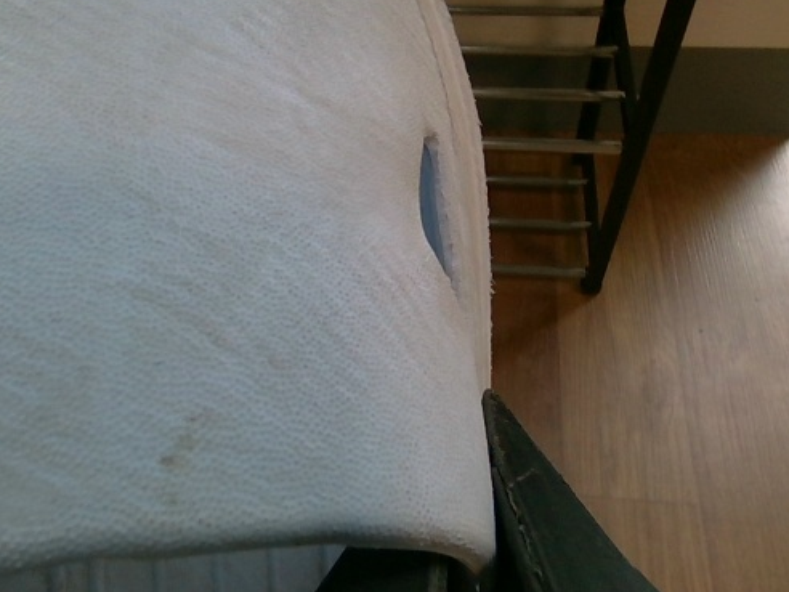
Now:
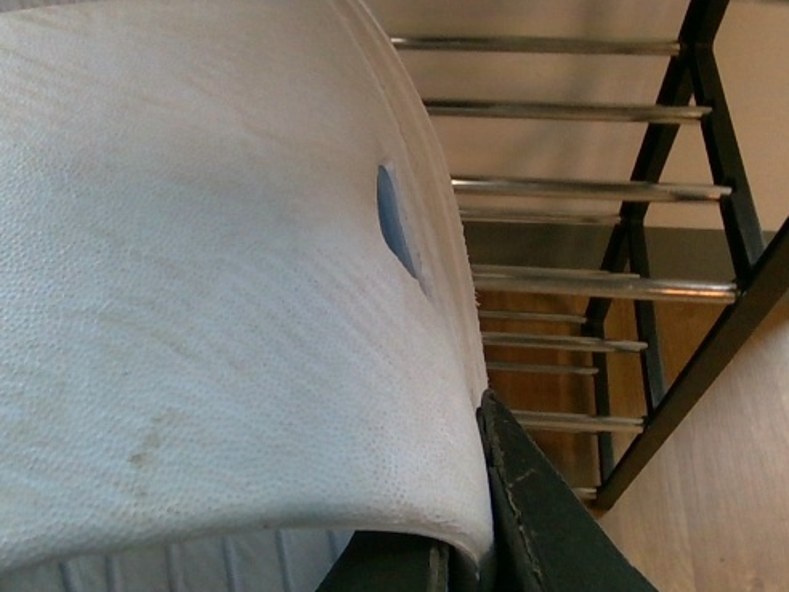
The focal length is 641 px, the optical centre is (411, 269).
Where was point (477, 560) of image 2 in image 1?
on the gripper
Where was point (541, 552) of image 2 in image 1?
on the gripper
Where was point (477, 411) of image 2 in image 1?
on the gripper
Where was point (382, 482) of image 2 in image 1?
moved
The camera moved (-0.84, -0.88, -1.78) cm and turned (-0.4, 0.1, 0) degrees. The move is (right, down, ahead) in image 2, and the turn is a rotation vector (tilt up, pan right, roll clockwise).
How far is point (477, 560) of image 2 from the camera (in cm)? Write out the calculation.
In image 1: it moves with the camera, so can't triangulate
Depth ≈ 6.9 cm
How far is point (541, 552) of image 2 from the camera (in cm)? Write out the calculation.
In image 1: it moves with the camera, so can't triangulate
Depth ≈ 6.6 cm
